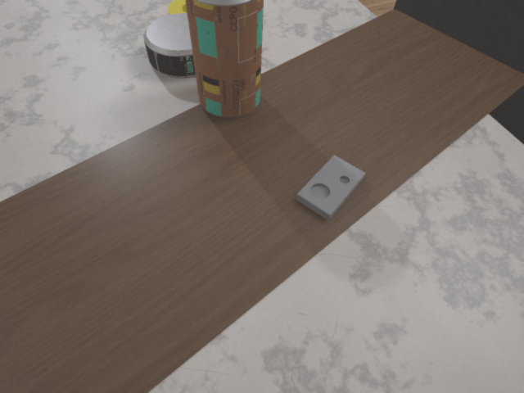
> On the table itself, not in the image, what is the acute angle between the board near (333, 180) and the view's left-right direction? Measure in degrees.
51
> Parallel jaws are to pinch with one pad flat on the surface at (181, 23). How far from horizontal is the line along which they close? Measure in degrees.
90
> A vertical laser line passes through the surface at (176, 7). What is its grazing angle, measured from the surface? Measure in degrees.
90
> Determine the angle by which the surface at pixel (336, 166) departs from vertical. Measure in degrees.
90
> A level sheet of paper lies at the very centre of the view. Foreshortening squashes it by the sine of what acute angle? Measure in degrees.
54
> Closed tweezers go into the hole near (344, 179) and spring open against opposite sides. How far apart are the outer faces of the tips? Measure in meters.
0.01
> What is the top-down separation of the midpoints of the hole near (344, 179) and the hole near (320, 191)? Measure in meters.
0.03
